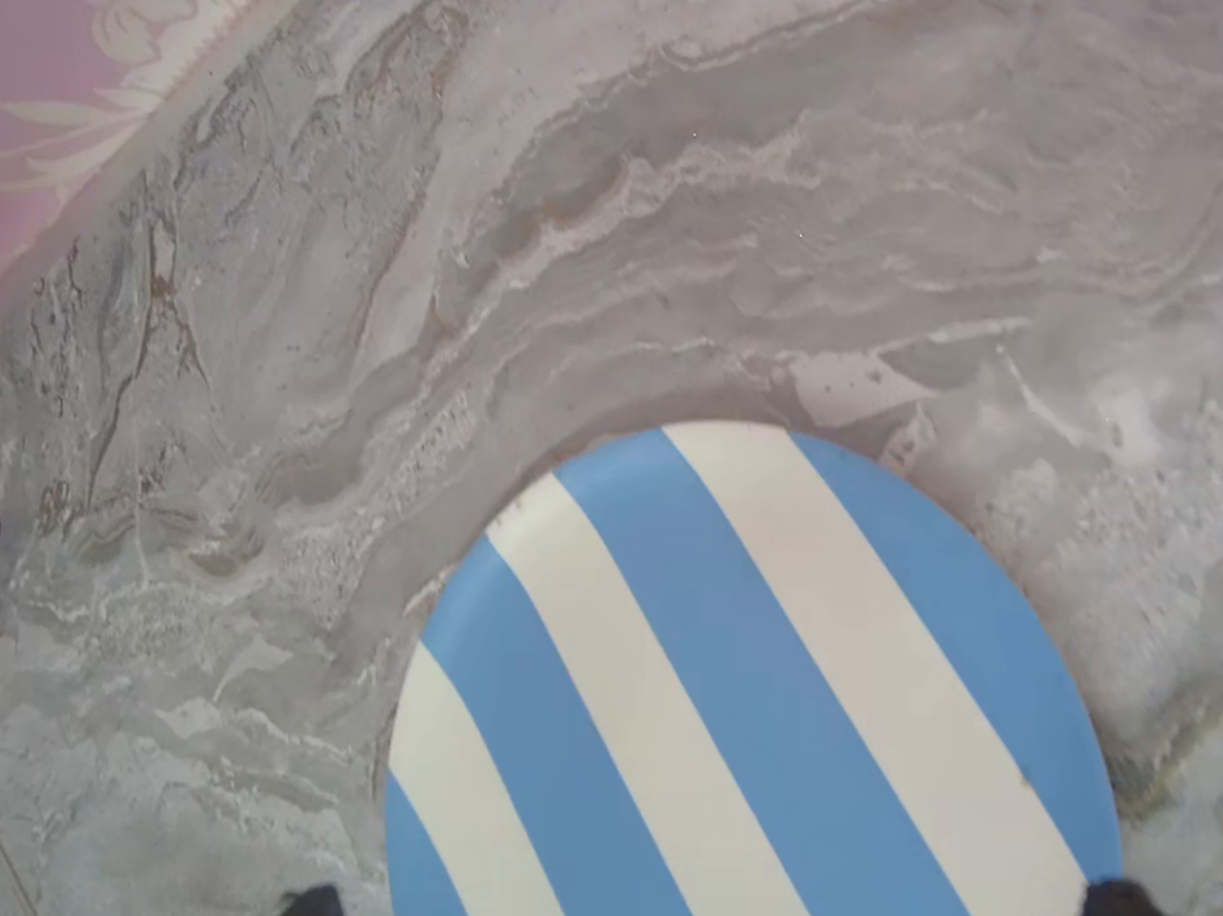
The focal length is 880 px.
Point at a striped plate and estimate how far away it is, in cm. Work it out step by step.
Location: (757, 820)
Opposite edges: (388, 829), (1116, 829)
Apparent size = 1116 - 388 = 728 px
Actual size ~ 20.5 cm
Depth = focal length * actual size / apparent size = 880 * 20.5 / 728 = 24.8 cm
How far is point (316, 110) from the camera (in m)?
0.331
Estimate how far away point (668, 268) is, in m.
0.268
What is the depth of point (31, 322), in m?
0.377
